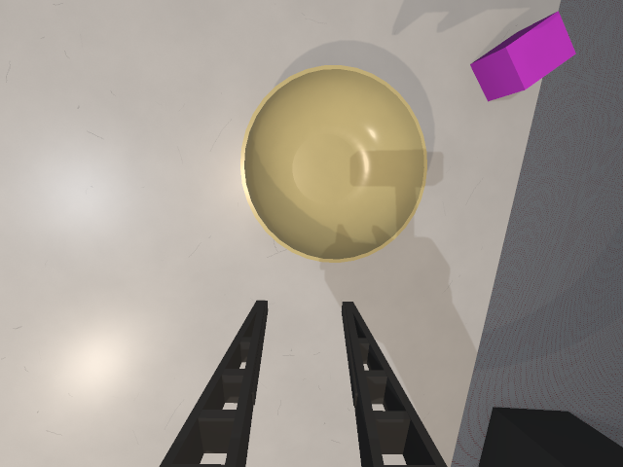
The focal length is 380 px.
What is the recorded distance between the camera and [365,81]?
1.006ft

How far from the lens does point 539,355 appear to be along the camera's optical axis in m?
1.580

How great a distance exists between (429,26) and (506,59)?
0.251ft

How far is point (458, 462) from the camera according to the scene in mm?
1556

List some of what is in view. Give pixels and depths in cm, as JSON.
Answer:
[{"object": "bowl", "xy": [333, 163], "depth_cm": 34.2}, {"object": "block", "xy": [524, 57], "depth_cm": 32.3}]

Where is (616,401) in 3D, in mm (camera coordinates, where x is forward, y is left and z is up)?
(1714, -1388, -764)

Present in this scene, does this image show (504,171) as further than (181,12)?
Yes

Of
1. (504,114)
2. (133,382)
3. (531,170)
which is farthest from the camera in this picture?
(531,170)

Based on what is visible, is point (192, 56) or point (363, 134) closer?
point (192, 56)

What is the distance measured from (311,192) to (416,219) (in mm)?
111

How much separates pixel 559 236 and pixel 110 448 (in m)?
1.686

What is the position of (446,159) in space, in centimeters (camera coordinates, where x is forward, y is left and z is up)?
(37.2, -13.3, 7.3)

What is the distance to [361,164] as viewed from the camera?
34.8cm

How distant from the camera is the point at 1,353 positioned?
12.00 inches

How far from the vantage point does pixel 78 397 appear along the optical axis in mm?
322

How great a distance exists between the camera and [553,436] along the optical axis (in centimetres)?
140.7

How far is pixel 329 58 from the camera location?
0.334 meters

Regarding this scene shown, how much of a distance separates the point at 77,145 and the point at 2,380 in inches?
7.94
